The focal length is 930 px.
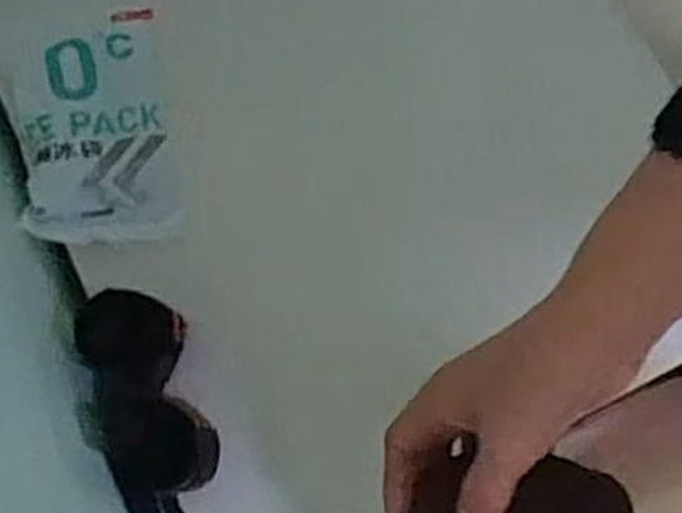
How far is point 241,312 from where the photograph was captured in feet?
1.976

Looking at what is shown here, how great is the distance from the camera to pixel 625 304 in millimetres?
349

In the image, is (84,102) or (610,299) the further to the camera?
(84,102)

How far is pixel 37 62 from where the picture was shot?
0.603 meters

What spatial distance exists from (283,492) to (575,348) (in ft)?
0.852

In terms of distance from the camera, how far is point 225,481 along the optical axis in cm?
55.5

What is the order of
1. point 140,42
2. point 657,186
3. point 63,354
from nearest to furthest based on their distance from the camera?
point 657,186 < point 63,354 < point 140,42

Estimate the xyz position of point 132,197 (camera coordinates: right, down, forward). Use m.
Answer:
(-0.131, -0.037, 0.591)

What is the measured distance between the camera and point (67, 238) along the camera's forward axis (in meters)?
0.580

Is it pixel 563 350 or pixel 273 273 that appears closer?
pixel 563 350

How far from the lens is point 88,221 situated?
22.93 inches

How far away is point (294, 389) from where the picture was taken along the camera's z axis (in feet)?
1.930

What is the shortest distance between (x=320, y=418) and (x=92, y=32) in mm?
287

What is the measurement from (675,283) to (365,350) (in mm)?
303

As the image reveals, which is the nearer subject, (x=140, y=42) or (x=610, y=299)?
(x=610, y=299)

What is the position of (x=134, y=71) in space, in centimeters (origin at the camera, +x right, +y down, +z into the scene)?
(-13.3, -11.9, 60.8)

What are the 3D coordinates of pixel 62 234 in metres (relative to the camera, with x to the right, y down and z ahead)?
(-0.170, -0.014, 0.578)

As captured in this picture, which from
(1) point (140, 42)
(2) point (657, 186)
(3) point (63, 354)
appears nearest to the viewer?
(2) point (657, 186)

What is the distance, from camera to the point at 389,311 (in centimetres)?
64.5

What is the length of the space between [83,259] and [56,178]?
52 millimetres

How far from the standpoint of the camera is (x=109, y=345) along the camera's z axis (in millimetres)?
569

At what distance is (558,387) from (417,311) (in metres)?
0.298
